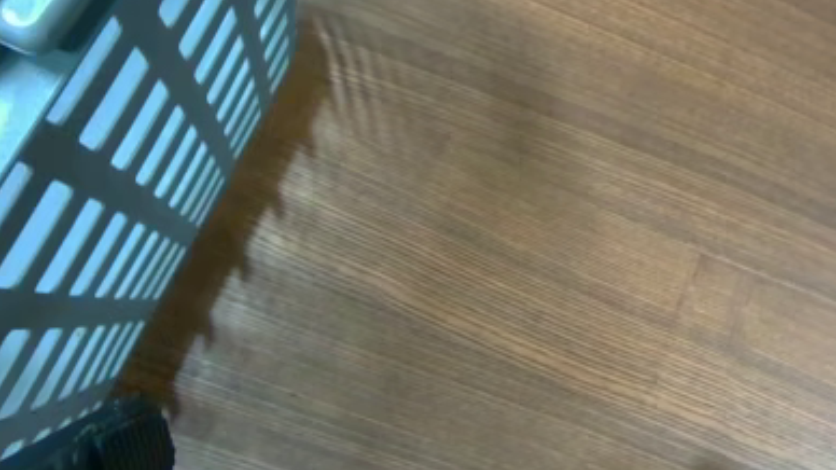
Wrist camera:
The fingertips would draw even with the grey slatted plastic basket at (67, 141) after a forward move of 6.3 centimetres.
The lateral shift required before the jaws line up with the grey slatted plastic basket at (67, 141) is 9.4 centimetres to the left.
